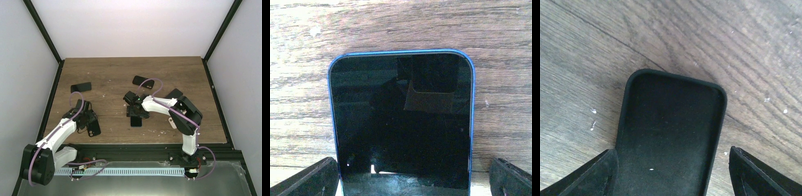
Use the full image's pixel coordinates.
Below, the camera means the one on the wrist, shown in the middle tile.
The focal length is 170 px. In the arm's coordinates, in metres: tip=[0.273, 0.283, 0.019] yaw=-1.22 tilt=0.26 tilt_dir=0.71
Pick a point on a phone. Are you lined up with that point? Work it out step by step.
Phone: at (403, 133)
Where the gripper would land: (414, 168)
Error right in the picture ≈ -0.005 m
Error up in the picture ≈ 0.021 m
Picture right, in the arm's axes = (cos(yaw), sin(yaw)) = (cos(-1.22), sin(-1.22)) = (0.344, -0.939)
Picture up, in the arm's axes = (-sin(yaw), cos(yaw)) = (0.939, 0.344)
Move = error right × picture right + error up × picture up = -0.005 × (0.344, -0.939) + 0.021 × (0.939, 0.344) = (0.018, 0.012) m
New position = tip + move = (0.273, 0.283) + (0.018, 0.012) = (0.291, 0.295) m
Length of the move = √(0.018² + 0.012²) = 0.022 m
Lined up (within 0.02 m)? 0.022 ≥ 0.02, so no
